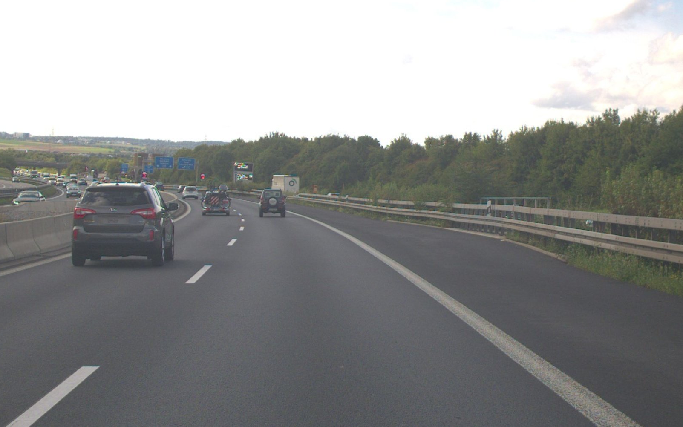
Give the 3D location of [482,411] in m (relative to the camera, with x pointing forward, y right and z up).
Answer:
(10.29, 0.99, -1.38)

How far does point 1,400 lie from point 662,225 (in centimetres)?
1880

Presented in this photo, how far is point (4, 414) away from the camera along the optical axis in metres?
9.88

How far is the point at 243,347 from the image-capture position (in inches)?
567

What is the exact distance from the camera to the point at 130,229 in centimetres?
2766

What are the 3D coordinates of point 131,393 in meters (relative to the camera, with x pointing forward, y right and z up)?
(11.16, -1.60, -1.37)

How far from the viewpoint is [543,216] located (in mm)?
45425

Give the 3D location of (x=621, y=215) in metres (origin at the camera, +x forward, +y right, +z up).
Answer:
(31.16, 5.95, -0.04)

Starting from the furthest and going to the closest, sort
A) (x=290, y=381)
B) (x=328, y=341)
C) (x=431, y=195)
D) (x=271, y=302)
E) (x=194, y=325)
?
(x=431, y=195)
(x=271, y=302)
(x=194, y=325)
(x=328, y=341)
(x=290, y=381)

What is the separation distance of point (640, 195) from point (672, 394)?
18489mm

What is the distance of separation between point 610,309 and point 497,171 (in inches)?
1742

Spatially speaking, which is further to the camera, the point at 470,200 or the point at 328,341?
the point at 470,200

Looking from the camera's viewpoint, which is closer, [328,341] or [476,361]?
[476,361]

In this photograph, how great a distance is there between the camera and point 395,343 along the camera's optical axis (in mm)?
14690

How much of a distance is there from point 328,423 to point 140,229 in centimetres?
1842

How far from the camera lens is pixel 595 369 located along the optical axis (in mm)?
12847

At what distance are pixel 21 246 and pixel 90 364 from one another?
66.9 ft

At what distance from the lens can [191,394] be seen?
11.0 m

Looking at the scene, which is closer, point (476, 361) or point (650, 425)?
point (650, 425)

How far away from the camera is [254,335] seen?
1554 cm

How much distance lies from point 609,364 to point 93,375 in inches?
182

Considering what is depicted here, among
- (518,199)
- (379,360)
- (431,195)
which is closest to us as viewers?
(379,360)

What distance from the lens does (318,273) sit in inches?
1052
